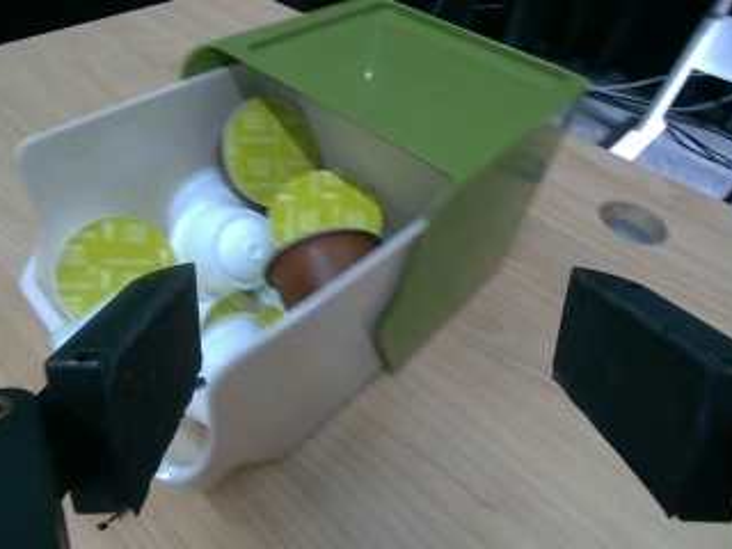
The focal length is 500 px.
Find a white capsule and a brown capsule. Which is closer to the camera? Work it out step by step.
White capsule: at (223, 245), depth ≈ 22.2 cm
Brown capsule: at (321, 259), depth ≈ 19.0 cm
Comparison: 19.0 < 22.2
Closer: brown capsule
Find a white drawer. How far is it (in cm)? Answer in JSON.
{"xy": [303, 378], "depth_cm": 18.2}
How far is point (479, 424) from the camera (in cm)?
25.2
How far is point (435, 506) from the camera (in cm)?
22.3
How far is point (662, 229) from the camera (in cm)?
37.6
